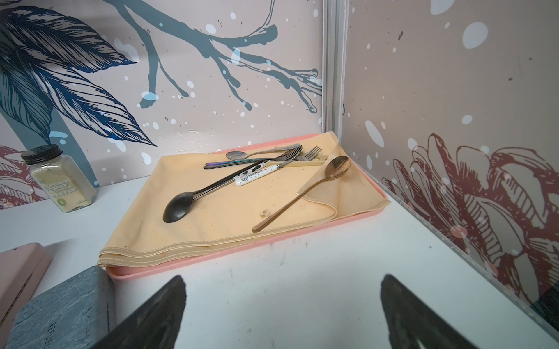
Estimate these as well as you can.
Find the distance between the spot at pixel (457, 308) and the spot at pixel (370, 210). [mm] Reply in plain English. Answer: The vector from the spot at pixel (457, 308) to the spot at pixel (370, 210) has a length of 118 mm.
Compute the depth of the spot at pixel (393, 111) in camera coordinates. [mm] Reply in plain English. Answer: The picture puts the spot at pixel (393, 111) at a depth of 360 mm.
What's the distance from my viewpoint to the spot at pixel (431, 122) (mm)? Reply in plain English. Answer: From the look of it, the spot at pixel (431, 122) is 296 mm from the camera.
